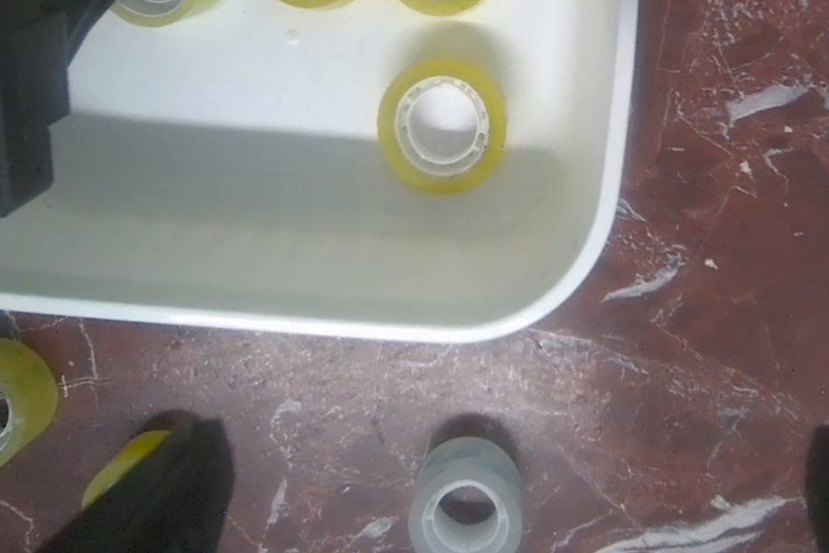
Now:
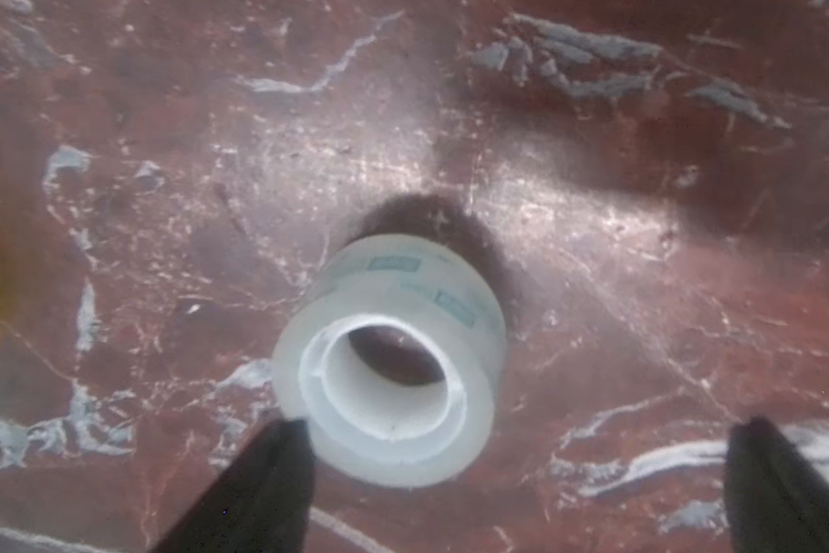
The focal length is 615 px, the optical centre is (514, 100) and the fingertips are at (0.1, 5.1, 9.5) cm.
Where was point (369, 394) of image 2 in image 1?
[453, 529]
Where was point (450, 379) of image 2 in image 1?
[500, 512]
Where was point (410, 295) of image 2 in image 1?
[480, 468]
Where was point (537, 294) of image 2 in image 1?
[537, 463]
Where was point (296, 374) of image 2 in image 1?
[420, 519]
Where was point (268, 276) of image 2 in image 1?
[393, 466]
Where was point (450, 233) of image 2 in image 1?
[493, 434]
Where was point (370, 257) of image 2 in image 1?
[455, 450]
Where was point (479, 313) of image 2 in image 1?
[510, 476]
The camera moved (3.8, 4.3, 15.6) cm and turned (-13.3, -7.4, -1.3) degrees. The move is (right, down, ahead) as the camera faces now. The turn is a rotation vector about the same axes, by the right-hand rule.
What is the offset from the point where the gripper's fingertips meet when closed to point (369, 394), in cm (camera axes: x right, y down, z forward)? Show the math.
Match in image 1: (453, 529)
Lens distortion: small
Without the rotation = (453, 529) rotated by (13.3, 7.4, 1.3) degrees = (528, 342)
Shift in x = 528 - 369 = 159 px
Pixels from centre = 528 - 514 = 14 px
Depth = (focal length * move right - pixels from centre * move ahead) / shift = (615 * 3.8 - 14 * 15.6) / 159 = (2337 - 218.4) / 159 = 2118.6 / 159 = 13.3 cm
Right of the camera ≈ -3.1 cm
Down from the camera ≈ 5.9 cm
Offset = (right, down, depth) - fingertips = (-3.1, 5.9, 13.3) - (0.1, 5.1, 9.5) = (-3.2, 0.8, 3.8) cm
Between the fingers? no
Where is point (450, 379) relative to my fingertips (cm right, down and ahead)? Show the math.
Match in image 1: (500, 512)
Lens distortion: small
Without the rotation = (500, 512) rotated by (13.3, 7.4, 1.3) degrees = (570, 332)
Shift in x = 570 - 450 = 120 px
Pixels from centre = 570 - 514 = 56 px
Depth = (focal length * move right - pixels from centre * move ahead) / shift = (615 * 3.8 - 56 * 15.6) / 120 = (2337 - 873.6) / 120 = 1463.4 / 120 = 12.2 cm
Right of the camera ≈ -1.3 cm
Down from the camera ≈ 5.2 cm
Offset = (right, down, depth) - fingertips = (-1.3, 5.2, 12.2) - (0.1, 5.1, 9.5) = (-1.4, 0.1, 2.7) cm
Between the fingers? no
